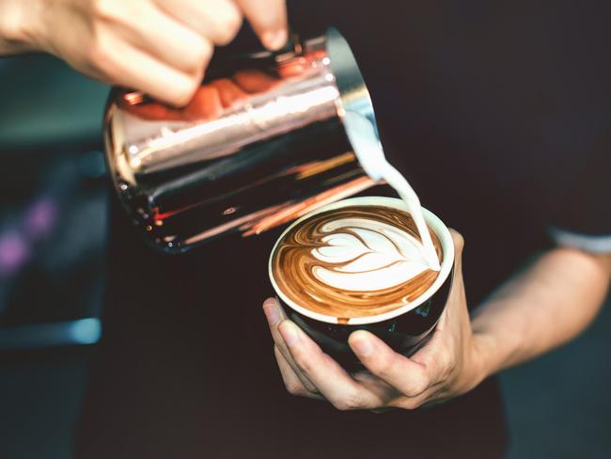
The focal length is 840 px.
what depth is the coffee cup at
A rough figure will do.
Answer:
40 centimetres
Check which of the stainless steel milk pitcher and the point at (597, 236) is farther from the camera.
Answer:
The point at (597, 236)
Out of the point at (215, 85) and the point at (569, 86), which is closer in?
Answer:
The point at (215, 85)
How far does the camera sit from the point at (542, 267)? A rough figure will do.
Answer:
56 centimetres
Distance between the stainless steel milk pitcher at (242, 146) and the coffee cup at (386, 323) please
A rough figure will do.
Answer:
11 centimetres
